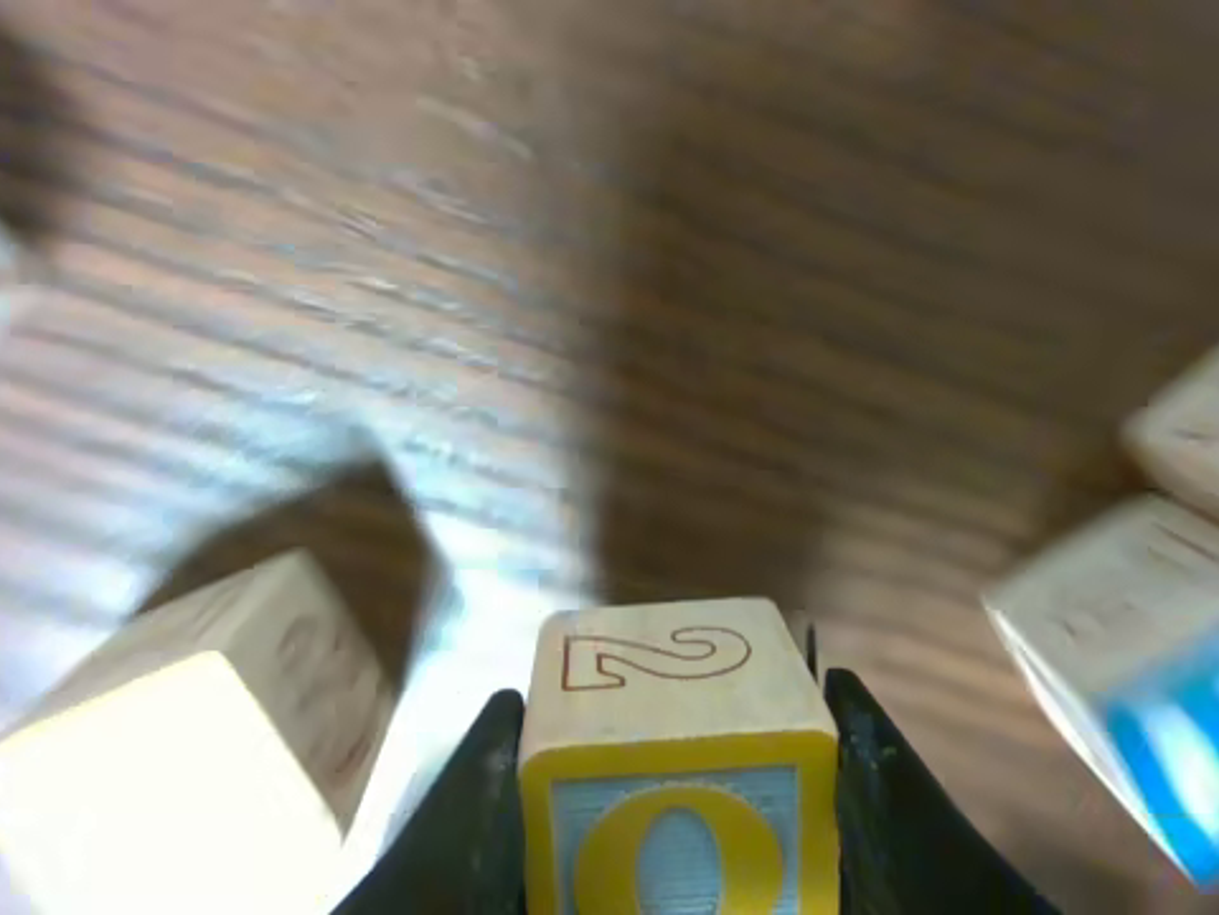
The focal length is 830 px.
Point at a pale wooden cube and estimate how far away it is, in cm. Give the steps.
Pixel: (679, 725)
Edge pixels: (521, 757), (836, 757)
Apparent size = 836 - 521 = 315 px
Physical size ~ 2.9 cm
Depth = focal length * physical size / apparent size = 830 * 2.9 / 315 = 7.6 cm
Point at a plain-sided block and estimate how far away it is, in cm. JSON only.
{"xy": [1205, 684], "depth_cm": 9.6}
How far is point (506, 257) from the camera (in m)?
0.11
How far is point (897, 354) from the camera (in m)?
0.12
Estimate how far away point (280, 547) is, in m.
0.12
